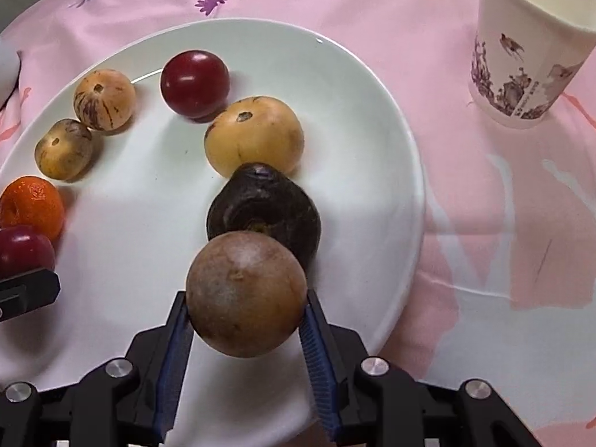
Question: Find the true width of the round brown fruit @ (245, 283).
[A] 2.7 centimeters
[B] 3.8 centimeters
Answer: B

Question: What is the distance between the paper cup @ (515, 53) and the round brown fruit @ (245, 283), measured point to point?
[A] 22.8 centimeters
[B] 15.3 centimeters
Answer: B

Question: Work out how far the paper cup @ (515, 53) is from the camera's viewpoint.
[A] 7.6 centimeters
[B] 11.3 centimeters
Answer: B

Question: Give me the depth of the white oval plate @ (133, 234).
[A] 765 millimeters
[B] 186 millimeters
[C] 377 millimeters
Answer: B

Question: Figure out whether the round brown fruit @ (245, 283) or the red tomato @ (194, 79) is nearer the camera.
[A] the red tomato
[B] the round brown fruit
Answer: B

